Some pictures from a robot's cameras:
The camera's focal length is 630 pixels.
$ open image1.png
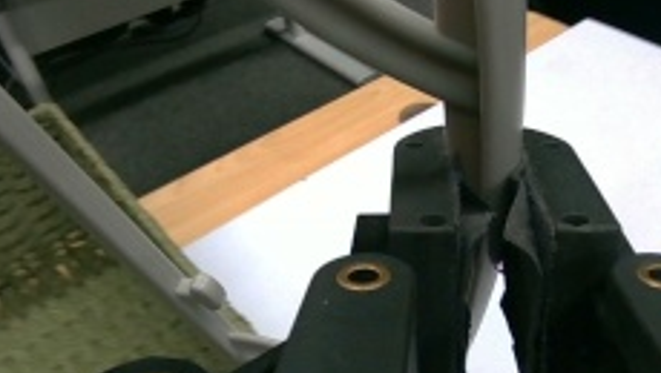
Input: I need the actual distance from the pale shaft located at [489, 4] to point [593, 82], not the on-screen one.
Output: ~57.5 cm
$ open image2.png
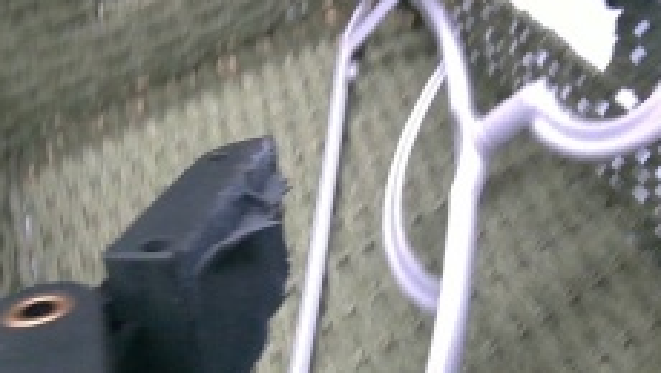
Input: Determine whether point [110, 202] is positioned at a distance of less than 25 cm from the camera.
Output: Nope
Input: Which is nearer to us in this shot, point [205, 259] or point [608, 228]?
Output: Point [205, 259]
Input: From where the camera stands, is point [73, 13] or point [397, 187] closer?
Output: Point [397, 187]
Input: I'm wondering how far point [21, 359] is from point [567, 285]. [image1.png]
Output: ~42.4 cm
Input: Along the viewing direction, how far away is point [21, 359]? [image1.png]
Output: ~42.7 cm
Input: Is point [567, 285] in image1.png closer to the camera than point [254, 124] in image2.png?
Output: Yep
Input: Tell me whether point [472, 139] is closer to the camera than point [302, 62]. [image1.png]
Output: Yep
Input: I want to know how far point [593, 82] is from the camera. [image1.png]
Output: ~59.6 cm
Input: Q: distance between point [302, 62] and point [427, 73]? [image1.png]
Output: ~198.5 cm
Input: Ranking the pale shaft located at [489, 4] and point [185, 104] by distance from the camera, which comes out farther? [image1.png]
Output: Point [185, 104]
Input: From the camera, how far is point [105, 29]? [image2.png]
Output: ~37.9 cm
